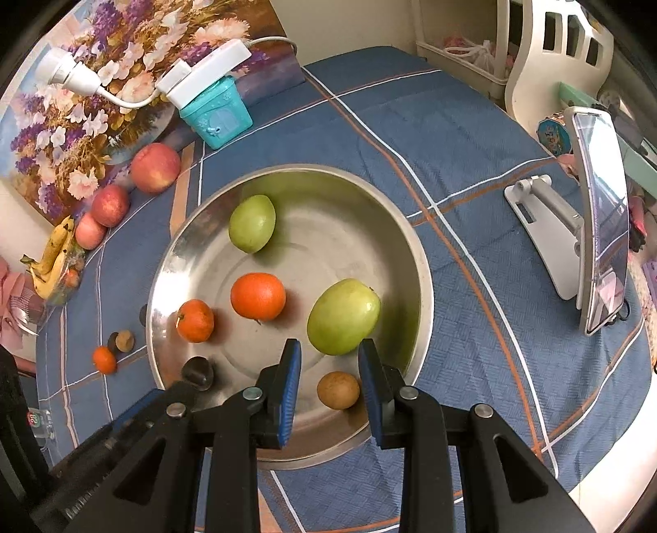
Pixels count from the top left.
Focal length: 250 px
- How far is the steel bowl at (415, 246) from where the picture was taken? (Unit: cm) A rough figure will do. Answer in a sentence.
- The camera sees the steel bowl at (415, 246) at a depth of 15 cm.
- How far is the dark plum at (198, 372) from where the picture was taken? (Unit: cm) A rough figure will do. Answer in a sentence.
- The camera sees the dark plum at (198, 372) at a depth of 17 cm.
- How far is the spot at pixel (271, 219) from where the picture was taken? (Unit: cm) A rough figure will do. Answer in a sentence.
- The camera sees the spot at pixel (271, 219) at a depth of 20 cm.
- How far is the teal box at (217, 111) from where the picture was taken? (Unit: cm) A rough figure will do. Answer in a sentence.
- The camera sees the teal box at (217, 111) at a depth of 24 cm.
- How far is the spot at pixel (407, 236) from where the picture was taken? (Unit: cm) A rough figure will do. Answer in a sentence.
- The camera sees the spot at pixel (407, 236) at a depth of 15 cm.
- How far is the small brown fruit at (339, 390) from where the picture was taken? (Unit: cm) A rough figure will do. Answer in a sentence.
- The camera sees the small brown fruit at (339, 390) at a depth of 14 cm.
